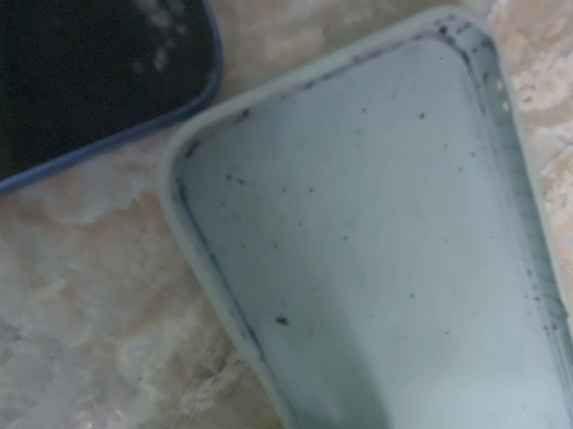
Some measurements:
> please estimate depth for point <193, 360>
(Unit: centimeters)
The camera is 8.7 cm from point <193, 360>.
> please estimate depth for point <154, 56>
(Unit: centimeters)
The camera is 7.3 cm from point <154, 56>.
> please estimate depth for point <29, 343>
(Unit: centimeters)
The camera is 8.4 cm from point <29, 343>.
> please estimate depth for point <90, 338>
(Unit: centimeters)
The camera is 8.5 cm from point <90, 338>.
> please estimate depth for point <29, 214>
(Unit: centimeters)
The camera is 8.1 cm from point <29, 214>.
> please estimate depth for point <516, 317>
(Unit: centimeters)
The camera is 9.3 cm from point <516, 317>.
